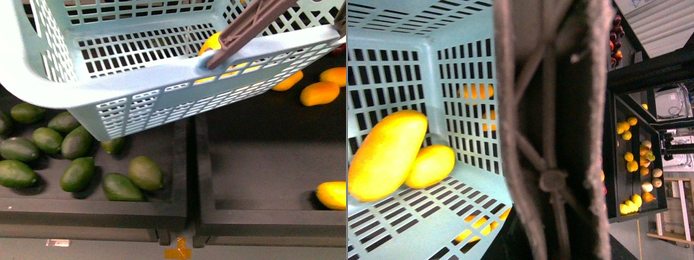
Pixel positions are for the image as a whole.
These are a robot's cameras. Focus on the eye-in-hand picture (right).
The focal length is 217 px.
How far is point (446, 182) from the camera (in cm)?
30.6
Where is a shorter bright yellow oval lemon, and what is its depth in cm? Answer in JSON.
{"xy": [432, 165], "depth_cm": 28.2}
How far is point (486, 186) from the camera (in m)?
0.30
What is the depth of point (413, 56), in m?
0.29
